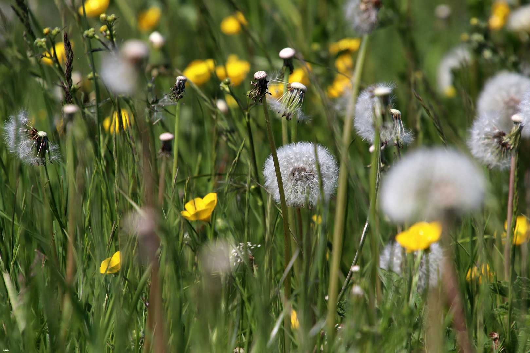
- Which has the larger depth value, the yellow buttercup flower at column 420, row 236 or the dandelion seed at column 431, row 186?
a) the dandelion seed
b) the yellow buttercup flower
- b
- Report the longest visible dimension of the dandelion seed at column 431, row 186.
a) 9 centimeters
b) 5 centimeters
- b
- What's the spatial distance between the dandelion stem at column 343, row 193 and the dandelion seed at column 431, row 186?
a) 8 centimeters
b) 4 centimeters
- b
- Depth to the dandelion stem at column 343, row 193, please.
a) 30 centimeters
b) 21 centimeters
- a
